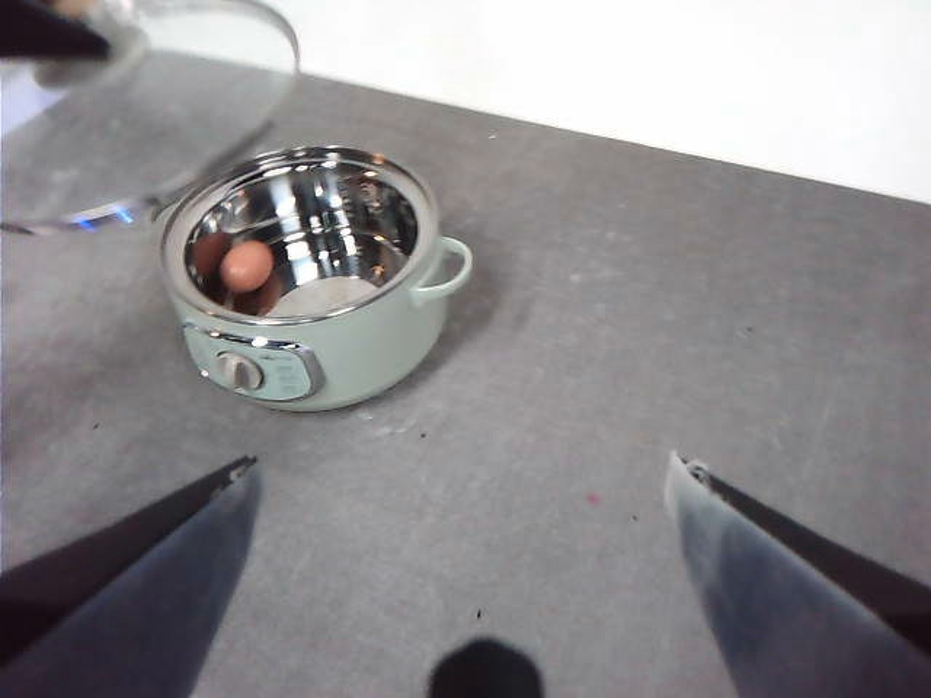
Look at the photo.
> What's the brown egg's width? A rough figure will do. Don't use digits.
forty-six millimetres
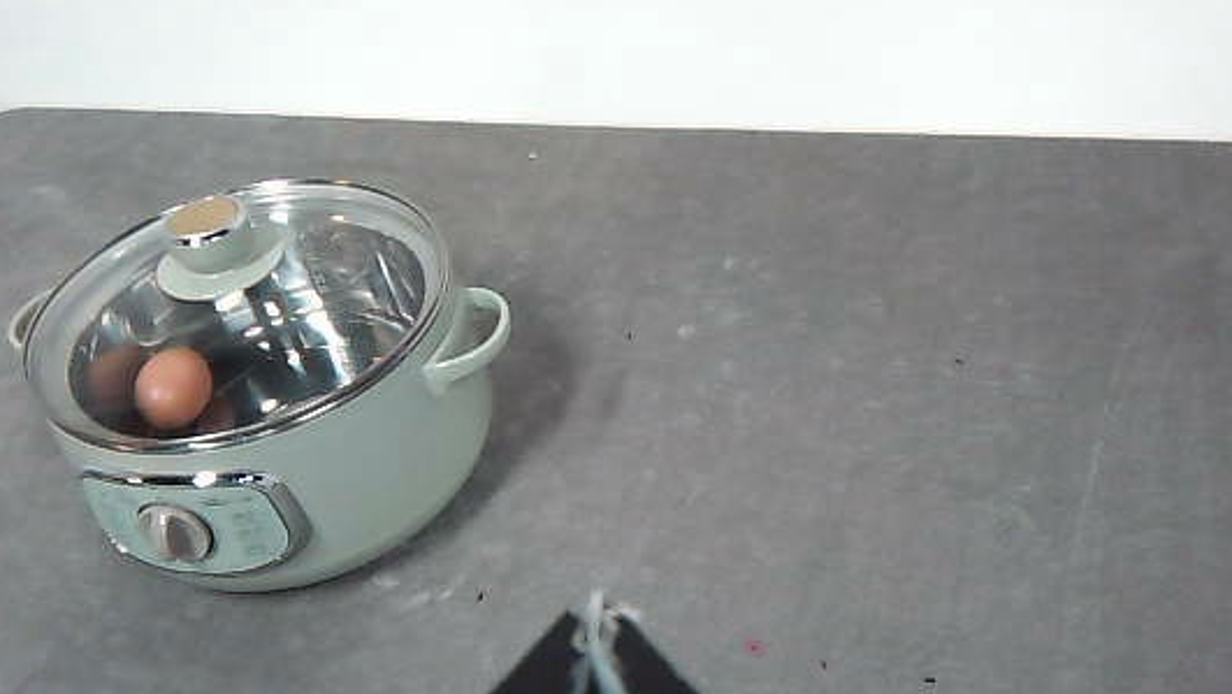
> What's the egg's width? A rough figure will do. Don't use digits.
fifty millimetres
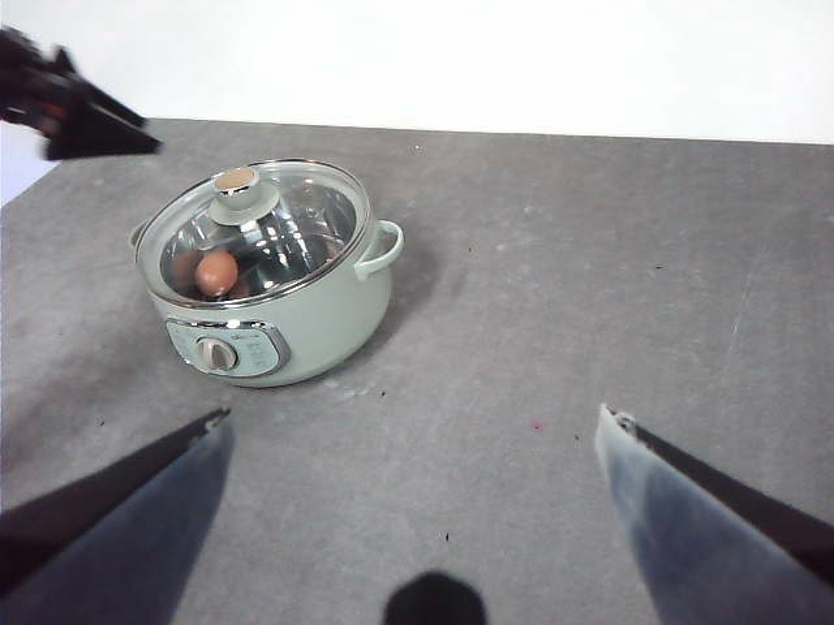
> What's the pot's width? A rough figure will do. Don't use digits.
two hundred thirty-three millimetres
